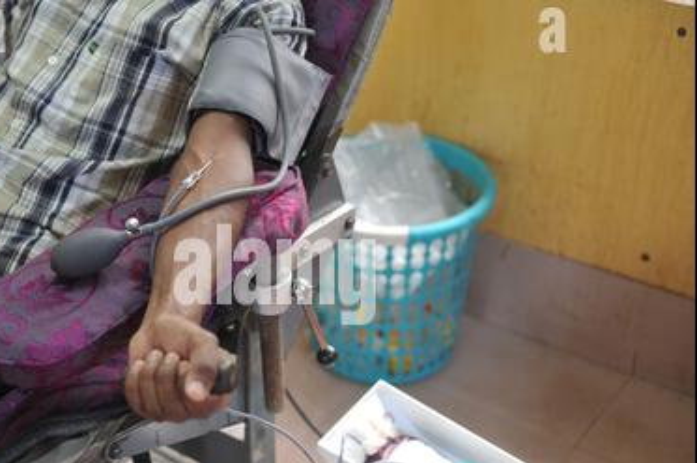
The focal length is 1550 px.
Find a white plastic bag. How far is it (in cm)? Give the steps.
Location: (395, 178)
Edge pixels: (341, 142), (456, 213)
Size in the image = sqrt((456 - 341)^2 + (213 - 142)^2) = 135 px
True size: about 23.9 cm
Depth = focal length * true size / size in the image = 1550 * 23.9 / 135 = 274.4 cm
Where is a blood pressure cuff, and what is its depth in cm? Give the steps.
Location: (258, 90)
Edge pixels: (210, 51), (311, 126)
Size in the image = sqrt((311 - 210)^2 + (126 - 51)^2) = 126 px
True size: about 14.5 cm
Depth = focal length * true size / size in the image = 1550 * 14.5 / 126 = 178.4 cm
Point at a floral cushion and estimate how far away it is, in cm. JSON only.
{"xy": [98, 305], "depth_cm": 168.1}
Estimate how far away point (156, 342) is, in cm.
160.1
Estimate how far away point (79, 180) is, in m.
1.949
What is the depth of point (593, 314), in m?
2.505
